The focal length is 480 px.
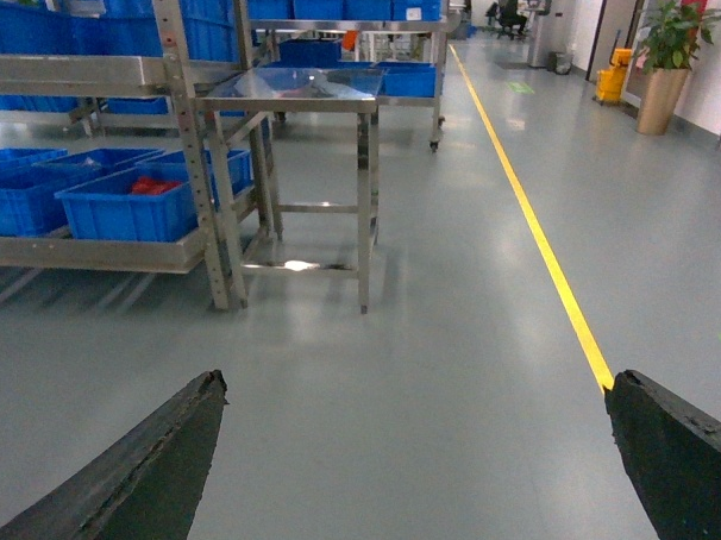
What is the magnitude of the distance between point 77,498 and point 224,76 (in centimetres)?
185.5

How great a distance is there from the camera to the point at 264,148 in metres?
2.12

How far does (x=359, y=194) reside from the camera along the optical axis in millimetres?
1568

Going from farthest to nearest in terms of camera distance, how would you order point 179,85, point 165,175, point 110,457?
point 165,175 > point 179,85 > point 110,457

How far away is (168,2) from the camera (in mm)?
1280

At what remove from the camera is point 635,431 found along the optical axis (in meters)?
0.09

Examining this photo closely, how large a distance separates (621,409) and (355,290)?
6.156ft

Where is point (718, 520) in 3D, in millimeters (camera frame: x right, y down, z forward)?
(55, 39, 72)

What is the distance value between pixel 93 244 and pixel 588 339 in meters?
1.71

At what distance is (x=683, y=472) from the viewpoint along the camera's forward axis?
0.08 meters

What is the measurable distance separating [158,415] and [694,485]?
0.295 ft

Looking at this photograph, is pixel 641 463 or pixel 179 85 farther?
pixel 179 85

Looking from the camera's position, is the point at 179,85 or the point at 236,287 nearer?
the point at 179,85

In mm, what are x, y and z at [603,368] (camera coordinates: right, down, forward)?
(800, 324, 1546)

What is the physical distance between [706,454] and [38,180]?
7.791 ft

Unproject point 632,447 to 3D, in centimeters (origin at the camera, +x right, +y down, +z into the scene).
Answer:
(5.2, 3.4, 9.0)

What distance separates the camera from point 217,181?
5.229 feet

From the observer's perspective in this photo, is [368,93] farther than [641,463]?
Yes

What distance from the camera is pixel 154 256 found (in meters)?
1.56

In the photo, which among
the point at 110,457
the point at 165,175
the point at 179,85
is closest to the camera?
the point at 110,457

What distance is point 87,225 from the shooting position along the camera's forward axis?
155.8 cm

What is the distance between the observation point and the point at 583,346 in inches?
64.84

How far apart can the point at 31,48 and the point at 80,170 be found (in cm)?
51.8
